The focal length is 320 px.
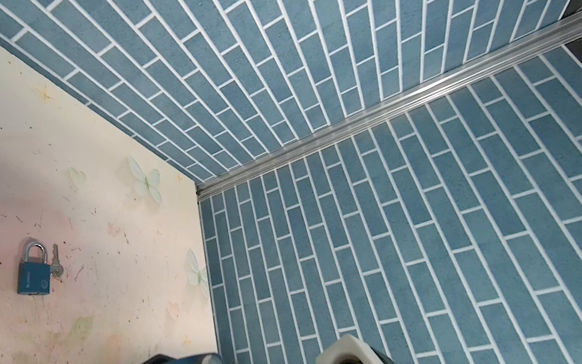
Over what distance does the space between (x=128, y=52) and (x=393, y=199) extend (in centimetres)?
60.2

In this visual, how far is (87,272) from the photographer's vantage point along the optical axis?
42.1 cm

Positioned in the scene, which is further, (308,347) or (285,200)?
(285,200)

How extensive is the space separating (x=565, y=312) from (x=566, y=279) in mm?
49

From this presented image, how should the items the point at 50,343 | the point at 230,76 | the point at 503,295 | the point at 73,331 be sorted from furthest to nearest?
the point at 503,295 > the point at 230,76 > the point at 73,331 > the point at 50,343

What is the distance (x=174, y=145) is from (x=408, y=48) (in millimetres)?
517

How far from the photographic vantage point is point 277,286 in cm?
78.2

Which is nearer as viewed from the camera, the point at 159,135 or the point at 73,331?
the point at 73,331

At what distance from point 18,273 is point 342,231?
24.80 inches

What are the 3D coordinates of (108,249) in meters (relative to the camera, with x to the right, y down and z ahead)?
(-0.299, 0.104, 0.476)

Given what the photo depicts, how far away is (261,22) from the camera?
0.536 metres

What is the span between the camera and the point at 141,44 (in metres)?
0.488

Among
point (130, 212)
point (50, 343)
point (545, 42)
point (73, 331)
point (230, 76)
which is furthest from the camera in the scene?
point (545, 42)

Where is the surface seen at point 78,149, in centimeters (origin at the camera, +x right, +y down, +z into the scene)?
(-35.7, -5.2, 48.0)

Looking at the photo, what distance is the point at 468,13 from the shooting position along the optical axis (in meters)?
0.680

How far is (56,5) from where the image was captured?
1.288 ft

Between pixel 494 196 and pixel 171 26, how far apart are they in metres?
0.657

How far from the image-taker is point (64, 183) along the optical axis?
43.0 centimetres

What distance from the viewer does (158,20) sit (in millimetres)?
465

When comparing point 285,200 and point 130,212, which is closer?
point 130,212

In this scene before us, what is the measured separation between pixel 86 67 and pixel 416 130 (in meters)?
0.693

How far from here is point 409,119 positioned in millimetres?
825

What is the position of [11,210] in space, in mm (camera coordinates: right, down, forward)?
(-349, 34, 337)
